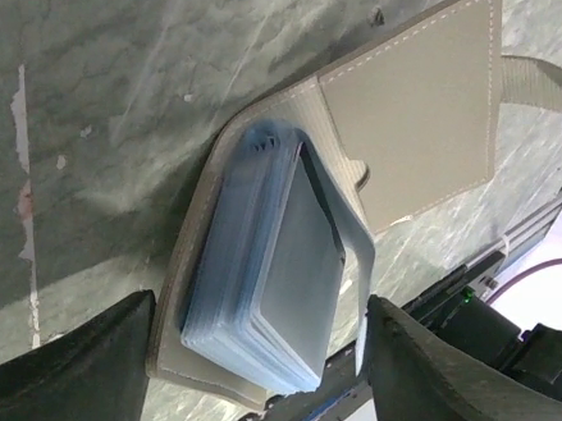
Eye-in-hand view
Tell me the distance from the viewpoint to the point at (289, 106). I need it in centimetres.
16.8 cm

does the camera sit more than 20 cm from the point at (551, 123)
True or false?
True

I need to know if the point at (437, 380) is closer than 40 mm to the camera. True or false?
False

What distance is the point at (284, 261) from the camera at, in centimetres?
15.6 cm

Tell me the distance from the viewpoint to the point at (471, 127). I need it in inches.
7.8 in

